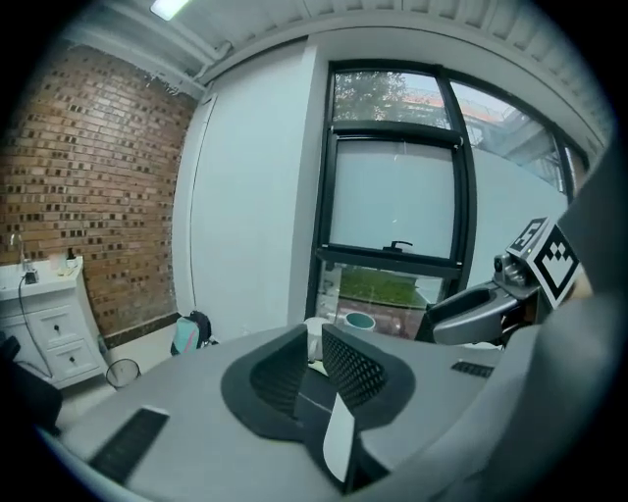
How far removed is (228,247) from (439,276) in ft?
5.502

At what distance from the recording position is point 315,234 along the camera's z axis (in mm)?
1174

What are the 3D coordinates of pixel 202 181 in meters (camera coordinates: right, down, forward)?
(-1.209, -0.738, 1.270)

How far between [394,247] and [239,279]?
124.5 cm

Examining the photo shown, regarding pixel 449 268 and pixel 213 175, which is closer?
pixel 449 268

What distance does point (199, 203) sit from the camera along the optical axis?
4.259 ft

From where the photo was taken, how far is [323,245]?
117.9cm

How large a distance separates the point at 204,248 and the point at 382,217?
166.8cm

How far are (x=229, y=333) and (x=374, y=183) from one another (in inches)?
76.81

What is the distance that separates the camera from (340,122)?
40.59 inches

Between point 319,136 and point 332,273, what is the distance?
1149mm

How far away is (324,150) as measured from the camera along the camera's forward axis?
1.080 m

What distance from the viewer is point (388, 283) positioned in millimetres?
1115

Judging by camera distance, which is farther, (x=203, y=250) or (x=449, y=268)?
(x=203, y=250)

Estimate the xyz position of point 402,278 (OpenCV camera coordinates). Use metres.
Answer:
(0.691, 0.224, 1.075)

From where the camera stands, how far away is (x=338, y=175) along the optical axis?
1146 millimetres

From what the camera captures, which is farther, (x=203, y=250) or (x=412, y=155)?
(x=203, y=250)

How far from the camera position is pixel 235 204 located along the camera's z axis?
3.548ft

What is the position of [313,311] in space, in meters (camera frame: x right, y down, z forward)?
(-0.024, 0.547, 1.281)

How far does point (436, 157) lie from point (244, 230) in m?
1.642

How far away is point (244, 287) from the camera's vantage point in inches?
43.10
